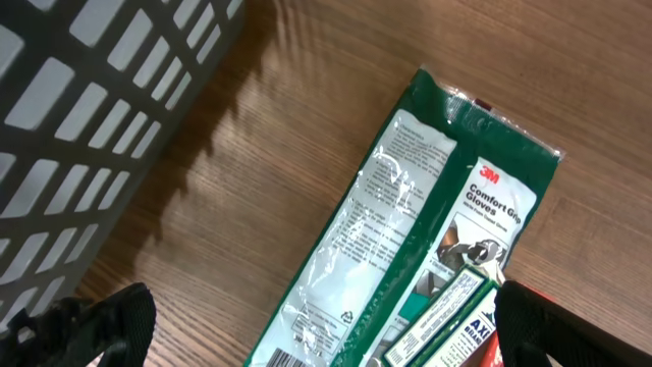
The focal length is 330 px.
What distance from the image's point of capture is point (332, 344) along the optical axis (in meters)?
0.23

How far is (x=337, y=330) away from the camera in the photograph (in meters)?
0.23

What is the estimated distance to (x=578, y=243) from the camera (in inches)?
10.22

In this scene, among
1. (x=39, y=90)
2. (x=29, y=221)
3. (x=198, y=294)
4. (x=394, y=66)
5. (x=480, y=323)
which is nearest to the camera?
(x=39, y=90)

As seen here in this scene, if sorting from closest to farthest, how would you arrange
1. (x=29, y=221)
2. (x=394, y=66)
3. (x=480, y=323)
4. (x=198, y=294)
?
(x=29, y=221), (x=480, y=323), (x=198, y=294), (x=394, y=66)

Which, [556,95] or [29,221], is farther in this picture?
[556,95]

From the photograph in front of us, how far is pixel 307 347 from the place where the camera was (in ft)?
0.74

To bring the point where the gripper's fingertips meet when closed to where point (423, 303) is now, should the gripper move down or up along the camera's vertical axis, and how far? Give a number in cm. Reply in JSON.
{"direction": "down", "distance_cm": 4.9}

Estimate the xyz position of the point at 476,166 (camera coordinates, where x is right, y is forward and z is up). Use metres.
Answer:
(0.110, 0.245, 0.013)

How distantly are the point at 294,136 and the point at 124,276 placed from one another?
0.17 meters

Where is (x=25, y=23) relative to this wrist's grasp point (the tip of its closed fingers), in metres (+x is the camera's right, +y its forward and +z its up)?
(-0.089, 0.002, 0.081)

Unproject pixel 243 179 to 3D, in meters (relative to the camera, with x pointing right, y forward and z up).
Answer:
(-0.065, 0.256, 0.003)

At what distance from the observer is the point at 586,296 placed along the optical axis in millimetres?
256

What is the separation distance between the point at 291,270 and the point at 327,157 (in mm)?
91

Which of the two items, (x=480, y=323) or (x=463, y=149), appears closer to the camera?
(x=480, y=323)

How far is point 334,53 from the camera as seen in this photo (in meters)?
0.27

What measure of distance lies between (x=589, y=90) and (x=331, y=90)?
215 millimetres

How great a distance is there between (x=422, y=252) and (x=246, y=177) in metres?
0.14

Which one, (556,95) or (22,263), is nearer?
(22,263)

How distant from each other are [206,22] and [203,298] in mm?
189

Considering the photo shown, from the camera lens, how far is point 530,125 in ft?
0.88

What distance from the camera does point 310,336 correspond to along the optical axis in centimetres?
22.7

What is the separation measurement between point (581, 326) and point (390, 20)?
10.43 inches

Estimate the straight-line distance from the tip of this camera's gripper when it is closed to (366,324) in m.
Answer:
0.15

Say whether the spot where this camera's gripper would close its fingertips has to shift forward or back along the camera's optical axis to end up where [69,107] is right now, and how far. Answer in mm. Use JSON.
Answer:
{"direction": "forward", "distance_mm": 33}

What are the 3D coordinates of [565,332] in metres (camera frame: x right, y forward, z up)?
(0.047, 0.065, -0.029)

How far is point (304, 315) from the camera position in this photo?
0.23 meters
